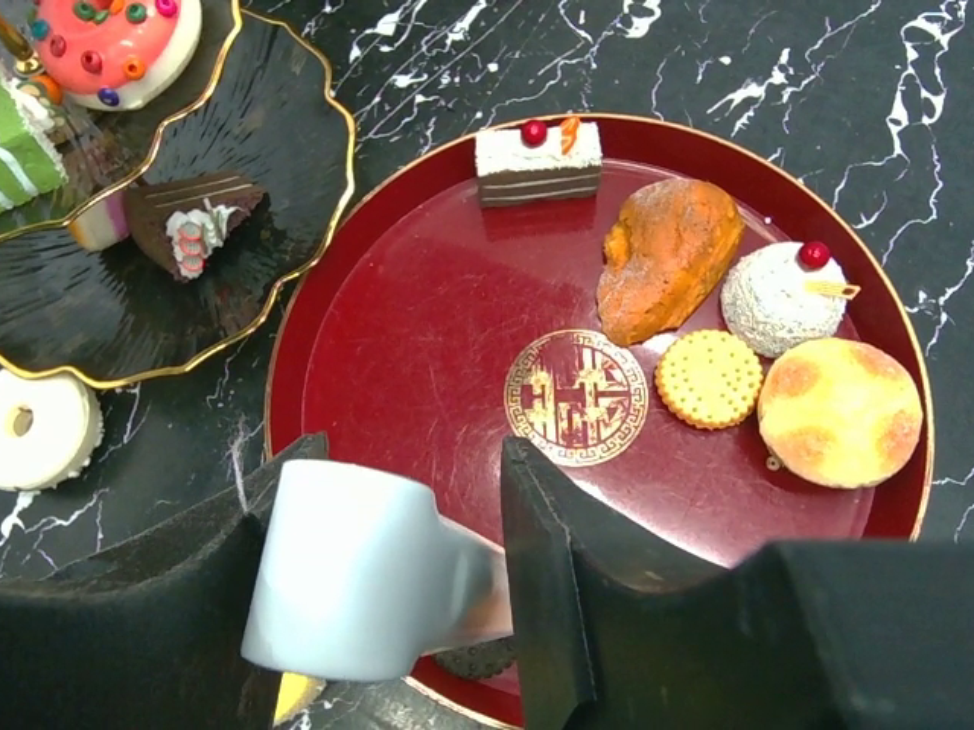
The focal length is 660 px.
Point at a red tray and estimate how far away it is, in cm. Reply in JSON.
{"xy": [445, 300], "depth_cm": 35.6}
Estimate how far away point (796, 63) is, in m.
0.377
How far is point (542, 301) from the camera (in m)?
0.348
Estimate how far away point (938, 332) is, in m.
0.318
